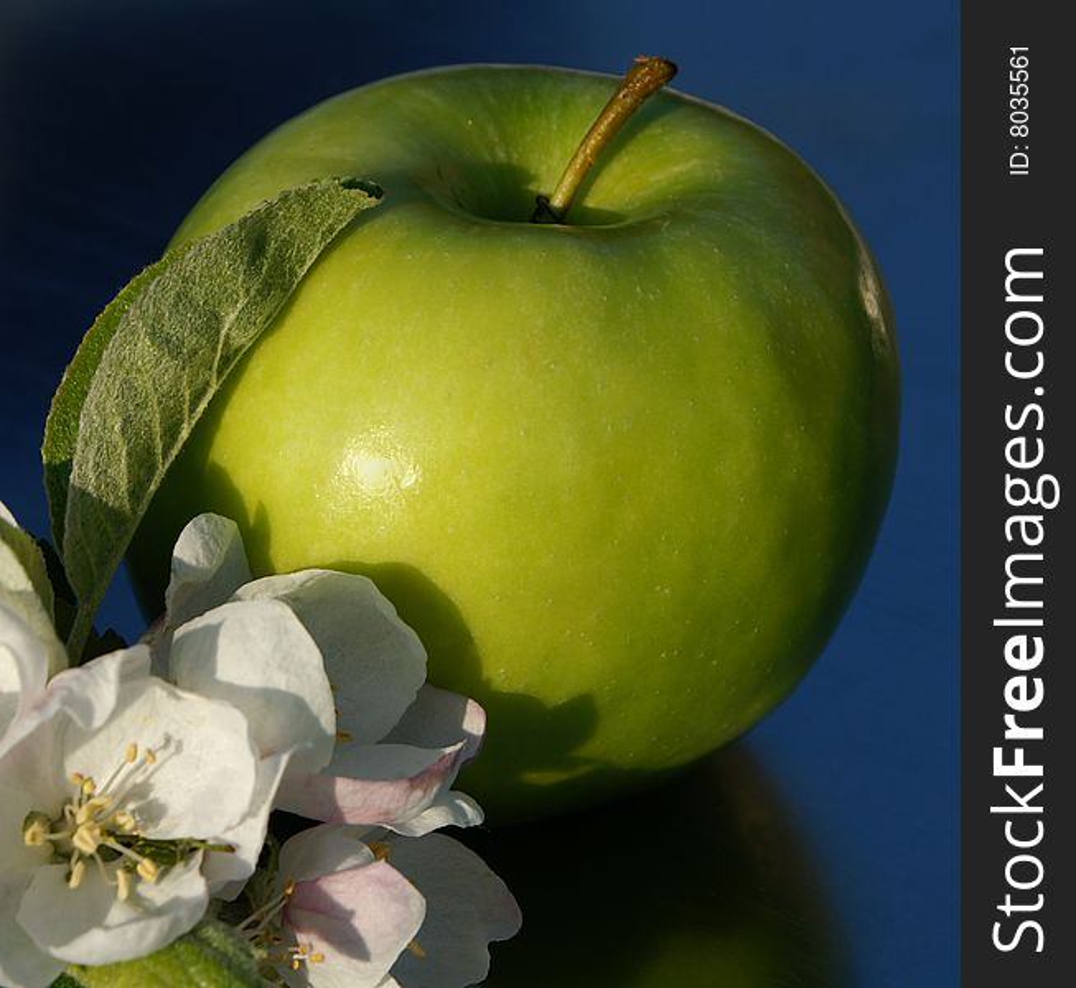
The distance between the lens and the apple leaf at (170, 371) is 310 mm.
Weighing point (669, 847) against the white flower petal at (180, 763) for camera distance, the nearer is the white flower petal at (180, 763).
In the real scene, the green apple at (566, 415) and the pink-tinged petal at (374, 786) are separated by 43 mm, point to point.
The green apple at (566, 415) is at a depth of 312 mm.
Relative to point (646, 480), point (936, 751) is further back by 64 mm.
